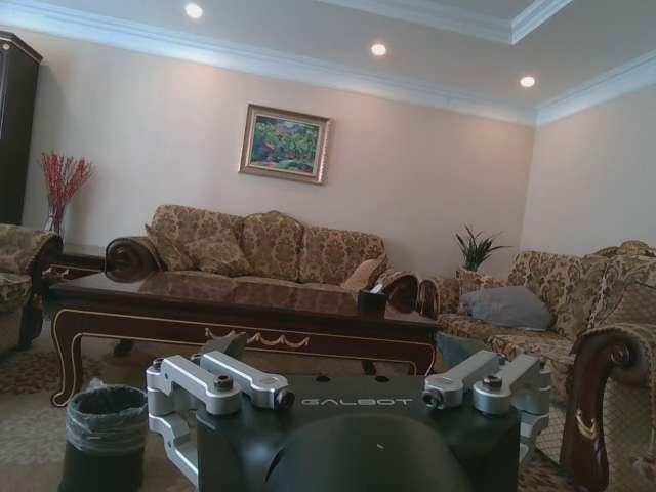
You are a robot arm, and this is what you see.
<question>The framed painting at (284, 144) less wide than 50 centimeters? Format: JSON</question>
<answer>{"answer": false}</answer>
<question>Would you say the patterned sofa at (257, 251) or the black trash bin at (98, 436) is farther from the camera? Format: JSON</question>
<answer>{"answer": "patterned sofa"}</answer>
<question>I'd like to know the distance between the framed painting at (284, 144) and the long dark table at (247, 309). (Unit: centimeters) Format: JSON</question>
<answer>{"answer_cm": 241.0}</answer>
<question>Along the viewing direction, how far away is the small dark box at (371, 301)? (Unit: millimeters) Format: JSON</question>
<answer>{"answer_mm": 2017}</answer>
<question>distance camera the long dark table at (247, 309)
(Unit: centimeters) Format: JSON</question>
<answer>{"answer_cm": 172.6}</answer>
